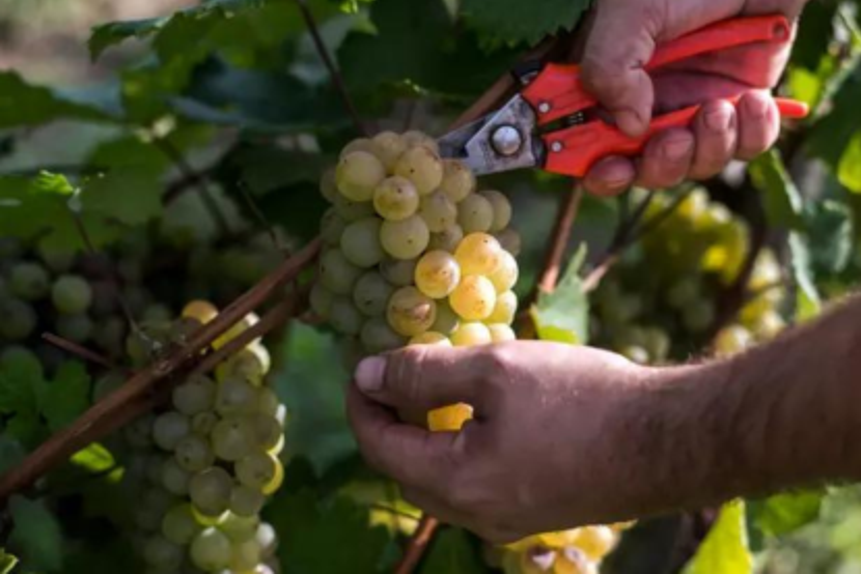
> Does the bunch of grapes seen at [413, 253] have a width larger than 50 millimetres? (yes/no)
Yes.
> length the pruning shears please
170 millimetres.
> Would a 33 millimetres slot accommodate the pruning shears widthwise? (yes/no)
No.
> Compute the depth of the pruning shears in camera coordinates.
1155 millimetres.
